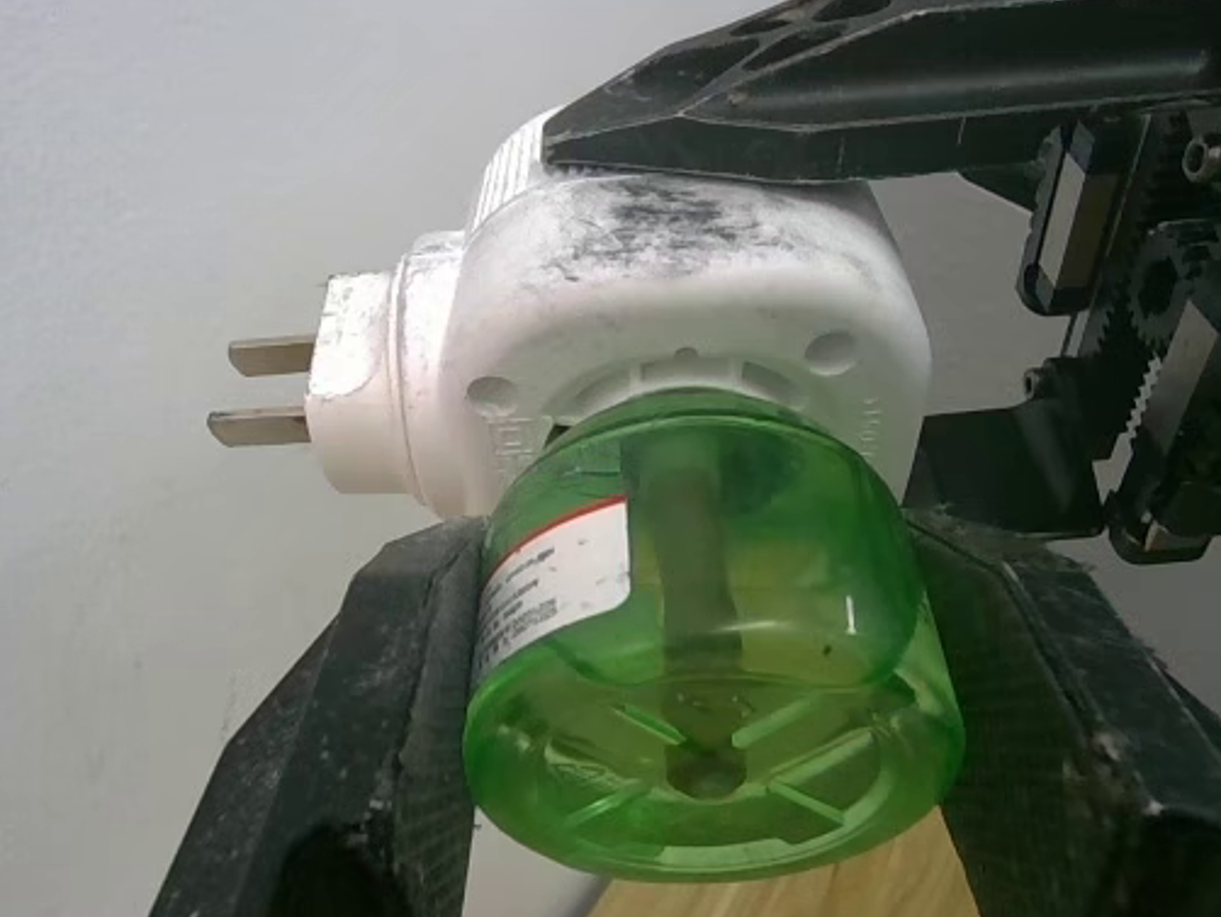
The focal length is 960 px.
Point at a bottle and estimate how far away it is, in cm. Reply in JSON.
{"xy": [716, 699], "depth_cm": 7.5}
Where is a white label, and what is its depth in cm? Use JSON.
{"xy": [563, 577], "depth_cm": 7.8}
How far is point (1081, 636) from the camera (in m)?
0.068
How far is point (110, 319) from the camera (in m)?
0.214
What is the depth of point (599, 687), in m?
0.074
